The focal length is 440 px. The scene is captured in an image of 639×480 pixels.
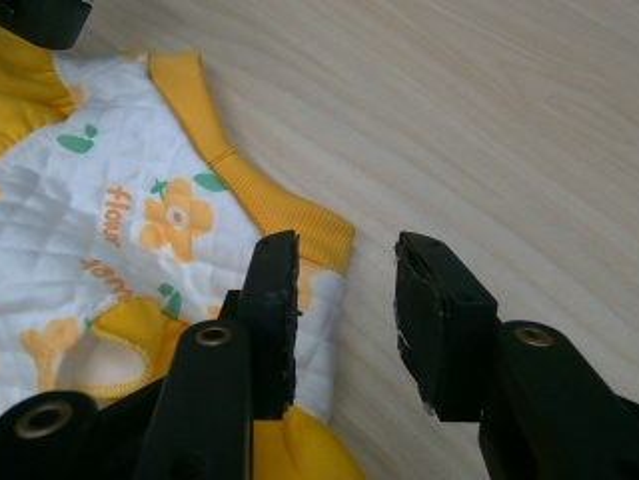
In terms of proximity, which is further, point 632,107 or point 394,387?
point 632,107

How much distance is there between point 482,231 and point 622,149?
69 mm

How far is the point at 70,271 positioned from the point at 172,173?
4.9cm

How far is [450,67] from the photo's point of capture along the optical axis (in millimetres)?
194

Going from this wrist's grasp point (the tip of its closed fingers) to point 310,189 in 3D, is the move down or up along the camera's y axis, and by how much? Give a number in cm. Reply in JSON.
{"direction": "up", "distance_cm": 2.7}

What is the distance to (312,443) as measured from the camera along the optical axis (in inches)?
4.73

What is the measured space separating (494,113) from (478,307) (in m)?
0.138

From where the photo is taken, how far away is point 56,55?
0.573 ft

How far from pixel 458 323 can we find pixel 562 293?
0.103 metres

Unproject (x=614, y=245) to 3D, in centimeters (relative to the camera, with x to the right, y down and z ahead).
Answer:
(10.7, 0.2, 16.0)

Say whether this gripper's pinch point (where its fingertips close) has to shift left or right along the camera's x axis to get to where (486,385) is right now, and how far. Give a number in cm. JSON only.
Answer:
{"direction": "right", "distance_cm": 2.2}

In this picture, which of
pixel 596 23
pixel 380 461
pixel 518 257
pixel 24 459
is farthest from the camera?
pixel 596 23

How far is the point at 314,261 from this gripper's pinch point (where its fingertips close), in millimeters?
30

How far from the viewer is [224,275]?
0.143m

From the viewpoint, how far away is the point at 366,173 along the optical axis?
0.574ft

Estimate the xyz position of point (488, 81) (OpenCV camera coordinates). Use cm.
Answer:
(7.4, -6.9, 19.0)

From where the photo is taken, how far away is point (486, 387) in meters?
0.075

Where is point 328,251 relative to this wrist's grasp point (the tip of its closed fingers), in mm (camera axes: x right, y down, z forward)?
(-3, -3, 33)

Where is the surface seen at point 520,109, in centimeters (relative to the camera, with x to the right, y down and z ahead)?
(8.5, -5.5, 18.4)

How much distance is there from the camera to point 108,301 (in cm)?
11.8

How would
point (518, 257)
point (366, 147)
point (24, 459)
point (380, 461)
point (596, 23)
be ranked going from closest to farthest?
1. point (24, 459)
2. point (380, 461)
3. point (518, 257)
4. point (366, 147)
5. point (596, 23)

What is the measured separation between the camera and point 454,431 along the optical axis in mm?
138

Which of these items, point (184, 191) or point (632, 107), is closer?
point (184, 191)

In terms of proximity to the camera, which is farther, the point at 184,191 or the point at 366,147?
the point at 366,147

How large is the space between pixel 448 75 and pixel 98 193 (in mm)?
152

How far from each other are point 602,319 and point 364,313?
8.1 centimetres

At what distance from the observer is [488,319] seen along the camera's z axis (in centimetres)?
7.2
